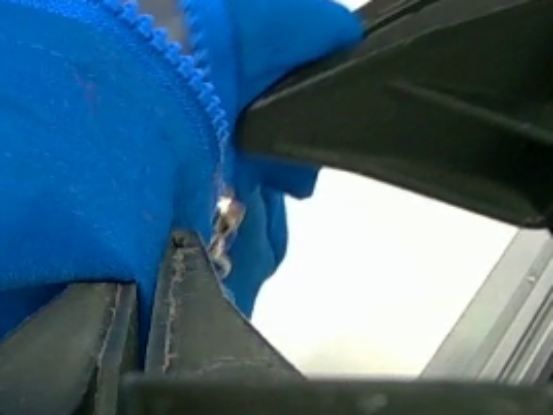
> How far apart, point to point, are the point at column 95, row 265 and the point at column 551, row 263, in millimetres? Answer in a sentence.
The point at column 551, row 263 lies at a distance from the point at column 95, row 265 of about 469 millimetres.
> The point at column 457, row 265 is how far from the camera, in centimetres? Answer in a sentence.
From the lens, the point at column 457, row 265 is about 51.4 centimetres away.
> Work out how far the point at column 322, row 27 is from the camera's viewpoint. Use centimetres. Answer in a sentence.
From the lens, the point at column 322, row 27 is about 17.4 centimetres away.
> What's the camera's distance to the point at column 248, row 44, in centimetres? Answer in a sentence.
Measured from the camera, the point at column 248, row 44 is 16.8 centimetres away.
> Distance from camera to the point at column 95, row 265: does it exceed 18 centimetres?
nope
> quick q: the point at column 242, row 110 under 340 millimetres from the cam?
yep
